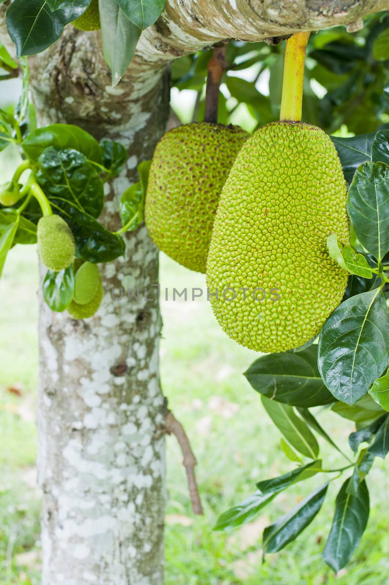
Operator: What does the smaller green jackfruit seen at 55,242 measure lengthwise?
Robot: Approx. 7.8 cm
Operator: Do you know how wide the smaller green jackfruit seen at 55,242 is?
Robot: Approx. 5.1 cm
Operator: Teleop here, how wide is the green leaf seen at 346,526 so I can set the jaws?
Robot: Approx. 4.9 cm
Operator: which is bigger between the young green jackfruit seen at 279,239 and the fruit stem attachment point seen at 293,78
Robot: The young green jackfruit
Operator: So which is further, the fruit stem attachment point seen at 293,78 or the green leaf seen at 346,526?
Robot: The green leaf
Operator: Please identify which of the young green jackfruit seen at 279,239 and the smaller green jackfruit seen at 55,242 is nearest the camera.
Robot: The young green jackfruit
